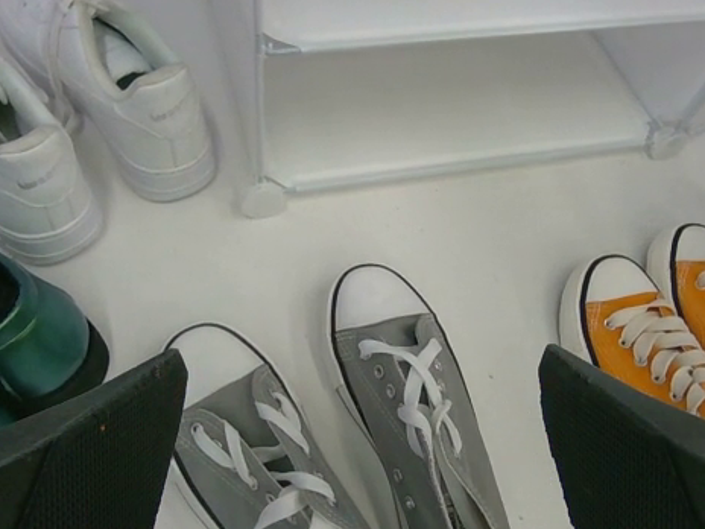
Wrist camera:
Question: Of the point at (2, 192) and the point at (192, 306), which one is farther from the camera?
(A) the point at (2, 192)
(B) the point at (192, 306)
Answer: B

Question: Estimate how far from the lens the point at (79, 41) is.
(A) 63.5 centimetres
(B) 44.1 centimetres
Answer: B

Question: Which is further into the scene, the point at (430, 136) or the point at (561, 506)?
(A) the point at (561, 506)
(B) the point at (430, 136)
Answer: B

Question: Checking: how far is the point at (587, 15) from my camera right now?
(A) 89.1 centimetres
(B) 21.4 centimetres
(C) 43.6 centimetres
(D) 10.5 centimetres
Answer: C

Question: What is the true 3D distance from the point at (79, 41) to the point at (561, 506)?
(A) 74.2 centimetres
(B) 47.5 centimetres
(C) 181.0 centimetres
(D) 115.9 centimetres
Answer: B

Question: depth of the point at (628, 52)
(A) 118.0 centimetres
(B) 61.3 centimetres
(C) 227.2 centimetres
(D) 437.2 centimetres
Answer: B

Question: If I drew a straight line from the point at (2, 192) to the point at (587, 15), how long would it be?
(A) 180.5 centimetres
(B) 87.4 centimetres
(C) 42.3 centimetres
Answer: C

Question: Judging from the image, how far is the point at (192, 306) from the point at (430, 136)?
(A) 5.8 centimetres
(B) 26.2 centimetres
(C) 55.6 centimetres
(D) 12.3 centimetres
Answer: B

